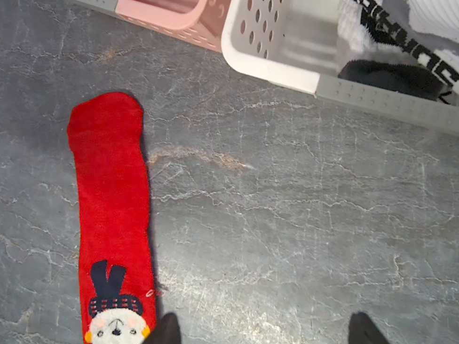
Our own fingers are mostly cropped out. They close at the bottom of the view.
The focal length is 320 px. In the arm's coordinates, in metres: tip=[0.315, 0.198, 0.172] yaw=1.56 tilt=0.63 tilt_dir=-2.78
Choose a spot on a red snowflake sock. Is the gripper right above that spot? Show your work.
Red snowflake sock: at (107, 119)
Spot straight below the gripper: (315, 247)
Error right in the image ≈ -0.199 m
Error up in the image ≈ 0.105 m
Image right, in the arm's axes = (cos(yaw), sin(yaw)) = (cos(1.56), sin(1.56)) = (0.011, 1.000)
Image up, in the arm's axes = (-sin(yaw), cos(yaw)) = (-1.000, 0.011)
Move = error right × image right + error up × image up = -0.199 × (0.011, 1.000) + 0.105 × (-1.000, 0.011) = (-0.107, -0.198) m
Target = tip + move = (0.315, 0.198) + (-0.107, -0.198) = (0.208, 0.000) m
Distance to move = √((-0.107)² + (-0.198)²) = 0.225 m
Lined up (within 0.02 m)? 0.225 ≥ 0.02, so no
